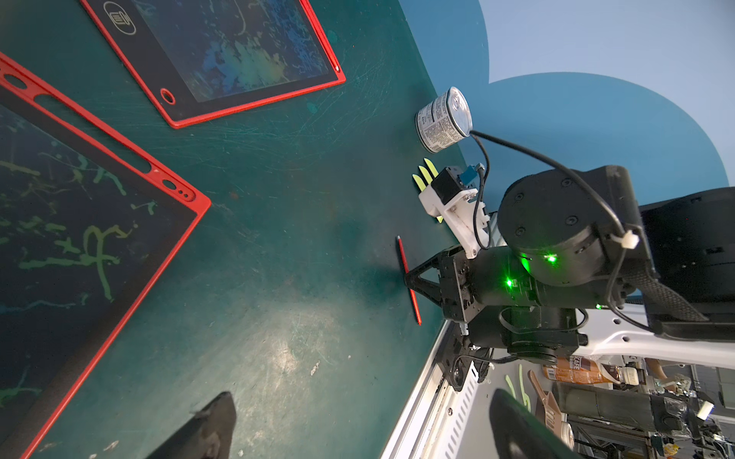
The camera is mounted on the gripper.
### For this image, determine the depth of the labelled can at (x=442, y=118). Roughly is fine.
39cm

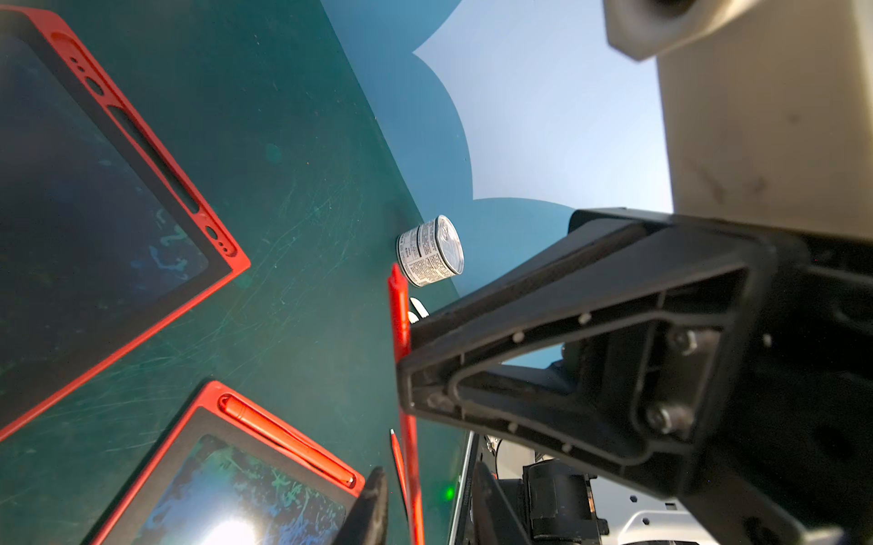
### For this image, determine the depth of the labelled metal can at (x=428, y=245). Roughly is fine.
36cm

